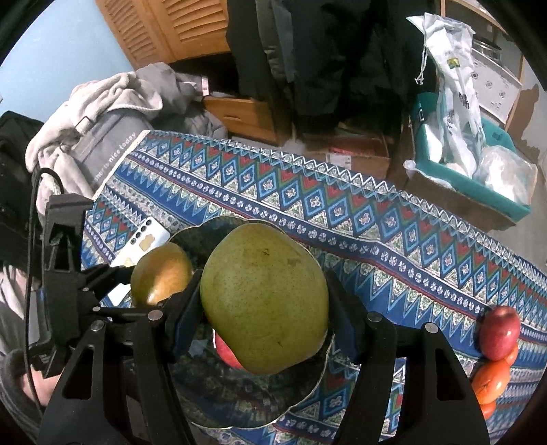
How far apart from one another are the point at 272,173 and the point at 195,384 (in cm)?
31.0

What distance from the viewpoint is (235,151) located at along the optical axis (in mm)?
333

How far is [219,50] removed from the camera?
0.497 meters

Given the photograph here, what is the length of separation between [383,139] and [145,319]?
0.707 m

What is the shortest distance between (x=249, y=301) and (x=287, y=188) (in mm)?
232

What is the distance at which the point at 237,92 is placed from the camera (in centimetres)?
73.0

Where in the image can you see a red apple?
(225,349)

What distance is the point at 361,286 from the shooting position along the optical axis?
196mm

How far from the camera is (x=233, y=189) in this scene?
32.0 cm

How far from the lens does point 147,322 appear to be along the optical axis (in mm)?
67

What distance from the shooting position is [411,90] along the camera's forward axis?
0.312m

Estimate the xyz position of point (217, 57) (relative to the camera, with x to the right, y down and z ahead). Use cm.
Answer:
(-19.6, -67.8, 66.5)

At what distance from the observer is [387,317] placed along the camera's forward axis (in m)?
0.181

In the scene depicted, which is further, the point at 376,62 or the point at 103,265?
the point at 376,62

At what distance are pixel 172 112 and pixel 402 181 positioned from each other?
2.472 feet

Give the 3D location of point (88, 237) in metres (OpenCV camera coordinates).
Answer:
(-0.391, 0.034, 0.346)

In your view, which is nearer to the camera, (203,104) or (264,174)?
(264,174)

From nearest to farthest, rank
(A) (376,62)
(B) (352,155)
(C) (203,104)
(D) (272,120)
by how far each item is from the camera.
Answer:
(A) (376,62)
(B) (352,155)
(D) (272,120)
(C) (203,104)
